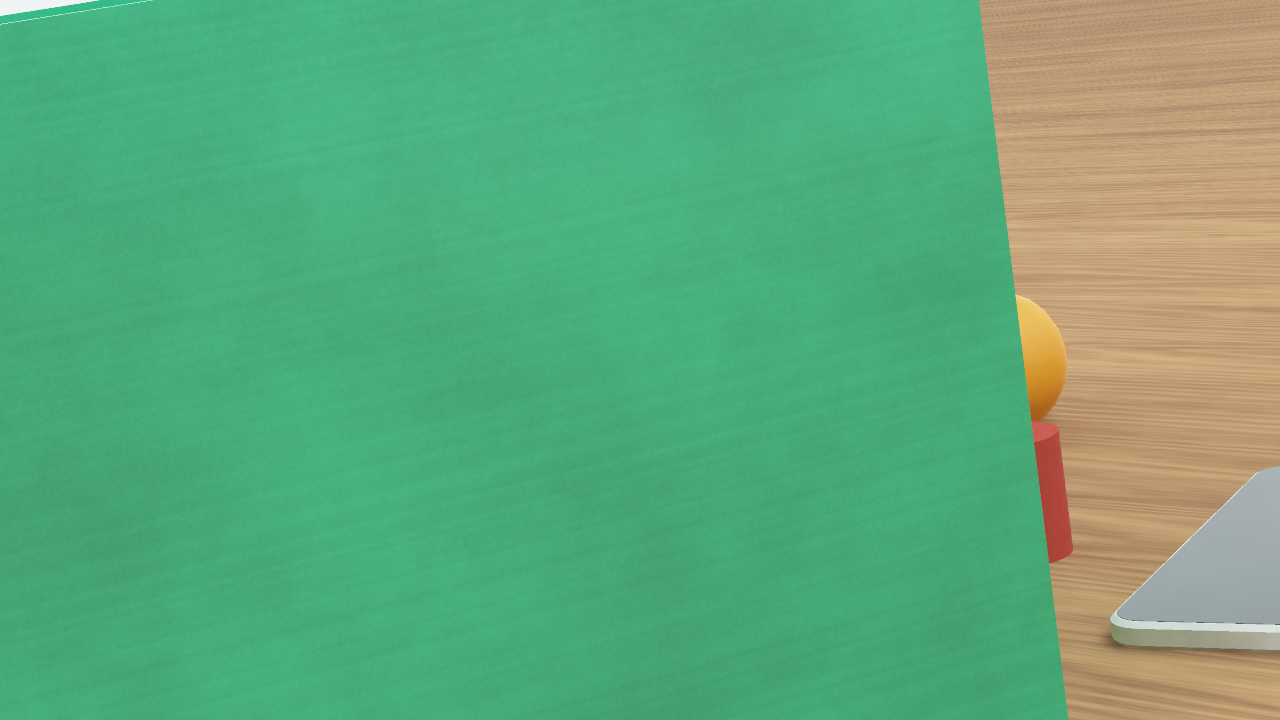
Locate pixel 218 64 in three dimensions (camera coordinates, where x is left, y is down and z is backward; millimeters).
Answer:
(86, -60, -484)

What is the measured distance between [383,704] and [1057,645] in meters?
0.172

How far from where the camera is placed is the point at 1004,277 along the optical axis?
0.564 meters

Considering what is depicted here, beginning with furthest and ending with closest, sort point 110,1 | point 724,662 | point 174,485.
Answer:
point 110,1, point 724,662, point 174,485

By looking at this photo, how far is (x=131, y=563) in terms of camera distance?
48.8cm

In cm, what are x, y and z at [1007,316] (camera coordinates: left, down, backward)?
(-8.7, -1.0, -56.6)

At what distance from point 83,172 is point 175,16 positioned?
36 millimetres

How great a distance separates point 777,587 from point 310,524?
0.113 meters

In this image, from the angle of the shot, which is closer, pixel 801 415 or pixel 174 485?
pixel 174 485

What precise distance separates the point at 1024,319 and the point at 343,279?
0.459 m

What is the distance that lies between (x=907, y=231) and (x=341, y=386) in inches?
5.48

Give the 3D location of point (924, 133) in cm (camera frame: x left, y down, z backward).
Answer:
(-6.6, -5.2, -55.1)

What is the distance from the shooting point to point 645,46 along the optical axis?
0.521 metres

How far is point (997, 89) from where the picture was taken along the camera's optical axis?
7.385 feet

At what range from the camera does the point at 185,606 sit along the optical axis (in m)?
0.494

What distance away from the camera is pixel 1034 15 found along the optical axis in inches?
122.79

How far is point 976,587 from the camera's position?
571 millimetres

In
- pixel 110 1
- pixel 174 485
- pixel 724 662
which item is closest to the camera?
pixel 174 485

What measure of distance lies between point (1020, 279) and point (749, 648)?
73.9 centimetres

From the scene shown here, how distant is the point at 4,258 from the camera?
471 millimetres

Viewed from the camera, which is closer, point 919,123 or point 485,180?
point 485,180

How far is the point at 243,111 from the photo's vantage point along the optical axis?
1.598 ft
